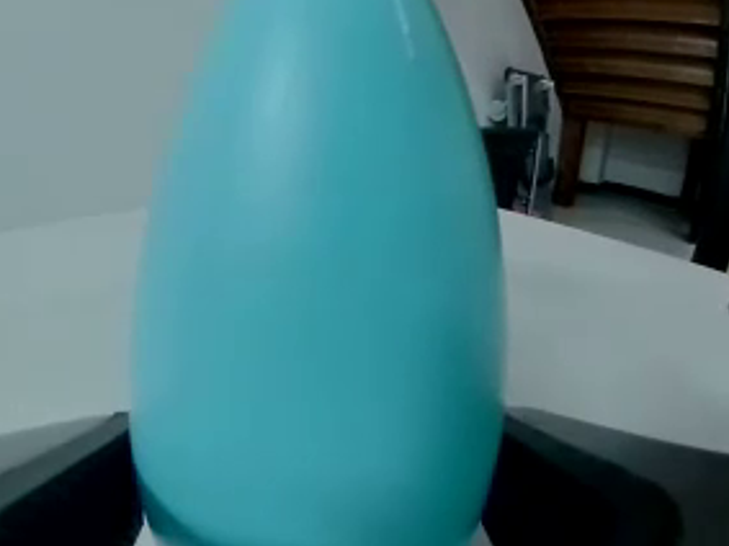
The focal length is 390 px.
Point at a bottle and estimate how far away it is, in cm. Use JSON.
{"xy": [320, 307], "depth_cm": 5.7}
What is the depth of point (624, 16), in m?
1.759
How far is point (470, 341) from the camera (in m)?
0.063
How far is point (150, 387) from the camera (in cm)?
6.8
